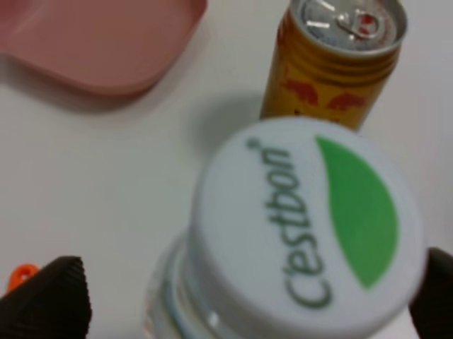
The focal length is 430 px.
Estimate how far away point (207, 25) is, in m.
0.305
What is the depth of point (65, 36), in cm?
27.7
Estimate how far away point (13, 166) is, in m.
0.213
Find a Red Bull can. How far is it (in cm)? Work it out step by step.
Pixel: (338, 46)
Edges: (274, 52), (394, 67)
Size in pixels = sqrt((394 - 274)**2 + (67 - 52)**2) = 121 px
Actual size ~ 5.5 cm
Distance = focal length * actual size / size in pixels = 430 * 5.5 / 121 = 19.5 cm
